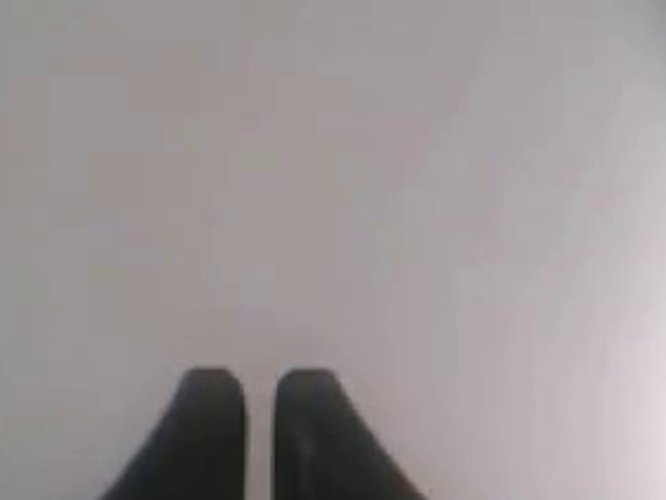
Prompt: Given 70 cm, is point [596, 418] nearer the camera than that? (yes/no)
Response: no

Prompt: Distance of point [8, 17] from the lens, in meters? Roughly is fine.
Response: About 0.94 m from the camera.

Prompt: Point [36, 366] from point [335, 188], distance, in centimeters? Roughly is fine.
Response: Roughly 50 cm in a straight line.

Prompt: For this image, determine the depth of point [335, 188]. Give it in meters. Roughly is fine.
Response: Roughly 1.28 m from the viewpoint.

